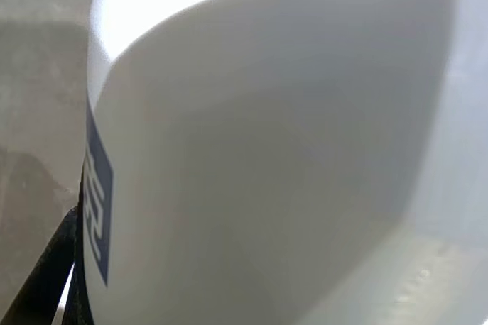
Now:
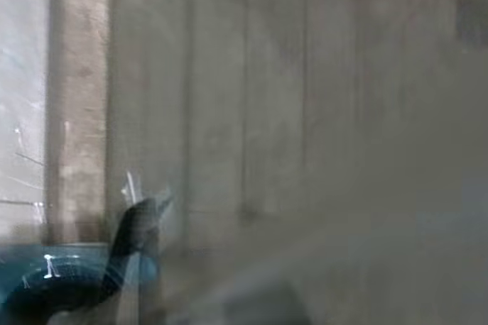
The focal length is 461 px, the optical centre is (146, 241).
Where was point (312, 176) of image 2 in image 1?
out of view
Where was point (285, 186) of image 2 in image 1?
out of view
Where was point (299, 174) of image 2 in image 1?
out of view
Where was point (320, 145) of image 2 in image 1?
out of view
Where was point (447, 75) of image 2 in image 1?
out of view
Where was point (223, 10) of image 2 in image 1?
out of view
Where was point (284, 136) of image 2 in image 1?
out of view
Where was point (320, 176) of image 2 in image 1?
out of view
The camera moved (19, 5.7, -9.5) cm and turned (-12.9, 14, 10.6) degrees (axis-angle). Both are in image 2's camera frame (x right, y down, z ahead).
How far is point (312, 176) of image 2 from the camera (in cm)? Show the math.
Match in image 1: out of view, so can't triangulate
Depth ≈ 52.2 cm
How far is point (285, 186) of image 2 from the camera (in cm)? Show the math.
Match in image 1: out of view, so can't triangulate
Depth ≈ 50.4 cm
